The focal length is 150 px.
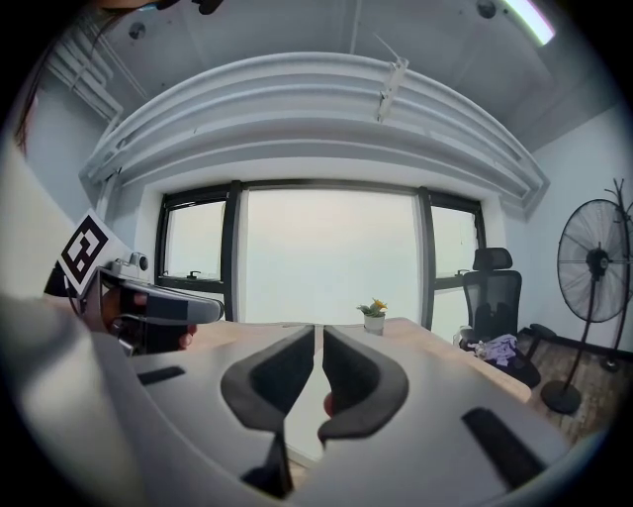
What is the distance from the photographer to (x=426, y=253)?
3.833 feet

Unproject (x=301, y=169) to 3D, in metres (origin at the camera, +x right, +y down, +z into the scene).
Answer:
(-0.142, -0.636, 1.056)

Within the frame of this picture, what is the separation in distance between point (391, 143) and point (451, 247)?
45.54 inches

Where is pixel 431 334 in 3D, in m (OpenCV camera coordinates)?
(0.555, 0.405, 0.583)

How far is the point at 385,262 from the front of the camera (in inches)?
48.12

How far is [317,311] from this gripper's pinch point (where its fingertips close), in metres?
1.15

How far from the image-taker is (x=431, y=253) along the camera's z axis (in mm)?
1160

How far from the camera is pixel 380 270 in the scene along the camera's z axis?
121.5cm

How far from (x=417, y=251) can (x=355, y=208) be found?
2.312ft

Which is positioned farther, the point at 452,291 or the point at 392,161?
the point at 452,291

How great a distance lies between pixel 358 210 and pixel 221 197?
4.065 feet

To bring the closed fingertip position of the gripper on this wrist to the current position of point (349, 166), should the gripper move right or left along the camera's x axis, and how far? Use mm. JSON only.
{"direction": "right", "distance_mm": 229}

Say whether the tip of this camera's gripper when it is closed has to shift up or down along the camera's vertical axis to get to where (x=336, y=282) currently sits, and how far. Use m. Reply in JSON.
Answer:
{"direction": "down", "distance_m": 0.191}

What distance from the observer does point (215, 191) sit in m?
1.16

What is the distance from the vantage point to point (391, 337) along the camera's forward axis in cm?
61.9

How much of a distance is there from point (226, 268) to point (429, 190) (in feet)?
6.48

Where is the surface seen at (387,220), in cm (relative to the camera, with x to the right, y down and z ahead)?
(60.5, -29.0, 125.5)

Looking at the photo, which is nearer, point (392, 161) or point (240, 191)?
point (392, 161)

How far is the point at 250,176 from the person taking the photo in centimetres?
111.2

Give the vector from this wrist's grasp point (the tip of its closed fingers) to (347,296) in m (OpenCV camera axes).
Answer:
(0.236, 0.308, 1.081)

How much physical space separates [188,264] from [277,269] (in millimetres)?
911

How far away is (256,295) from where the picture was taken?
1.17 metres

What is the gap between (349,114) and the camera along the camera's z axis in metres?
0.75

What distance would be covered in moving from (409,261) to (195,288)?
1947 millimetres

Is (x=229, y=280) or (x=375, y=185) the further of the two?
(x=375, y=185)
